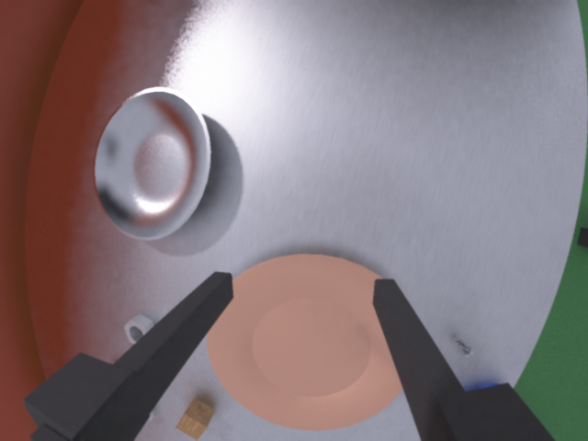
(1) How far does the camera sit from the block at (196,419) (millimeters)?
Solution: Its depth is about 251 millimeters.
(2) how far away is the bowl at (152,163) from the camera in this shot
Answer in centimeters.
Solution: I'd estimate 25.2 centimeters.
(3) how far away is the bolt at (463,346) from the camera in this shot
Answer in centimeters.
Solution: Roughly 23.1 centimeters.
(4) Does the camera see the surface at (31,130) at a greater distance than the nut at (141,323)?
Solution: Yep.
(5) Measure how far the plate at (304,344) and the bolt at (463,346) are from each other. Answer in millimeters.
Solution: The distance is about 163 millimeters.
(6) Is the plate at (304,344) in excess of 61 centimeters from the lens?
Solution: Nope.
